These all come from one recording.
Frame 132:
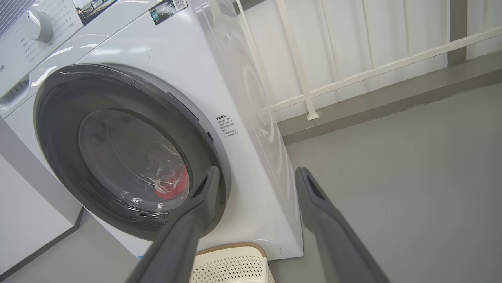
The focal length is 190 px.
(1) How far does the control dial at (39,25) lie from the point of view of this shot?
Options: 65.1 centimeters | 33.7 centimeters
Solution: 33.7 centimeters
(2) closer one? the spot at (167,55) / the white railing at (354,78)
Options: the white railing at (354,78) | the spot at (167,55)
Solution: the spot at (167,55)
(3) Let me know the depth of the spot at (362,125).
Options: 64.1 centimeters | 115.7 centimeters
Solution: 115.7 centimeters
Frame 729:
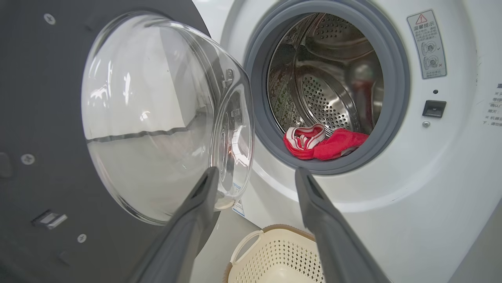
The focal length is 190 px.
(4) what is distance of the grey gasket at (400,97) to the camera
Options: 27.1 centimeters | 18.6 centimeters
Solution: 27.1 centimeters
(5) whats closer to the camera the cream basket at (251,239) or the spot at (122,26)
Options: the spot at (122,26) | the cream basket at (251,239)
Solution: the spot at (122,26)
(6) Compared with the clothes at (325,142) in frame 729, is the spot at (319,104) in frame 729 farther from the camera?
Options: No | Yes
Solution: Yes
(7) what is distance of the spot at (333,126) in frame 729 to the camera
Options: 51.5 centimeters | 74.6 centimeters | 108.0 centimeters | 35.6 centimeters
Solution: 74.6 centimeters
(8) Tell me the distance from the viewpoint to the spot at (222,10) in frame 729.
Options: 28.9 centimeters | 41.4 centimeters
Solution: 41.4 centimeters
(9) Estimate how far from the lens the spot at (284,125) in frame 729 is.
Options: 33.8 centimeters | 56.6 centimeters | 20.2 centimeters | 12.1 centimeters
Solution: 56.6 centimeters
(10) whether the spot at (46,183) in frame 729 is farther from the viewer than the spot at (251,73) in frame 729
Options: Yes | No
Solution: No
